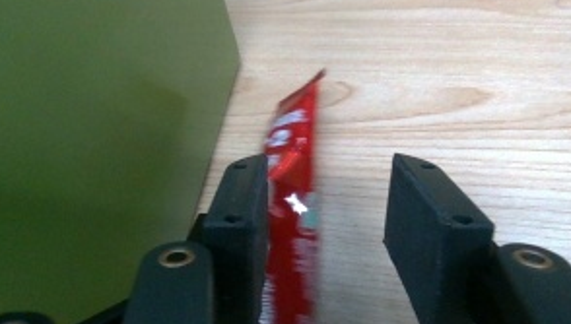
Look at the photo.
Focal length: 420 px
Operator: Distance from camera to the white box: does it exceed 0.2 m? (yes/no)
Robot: not found
Operator: If you stretched a string from the red sachet at pixel x=294, y=231 straight to point x=156, y=214, how long would it be, in metres? Just the number.
Robot: 0.037
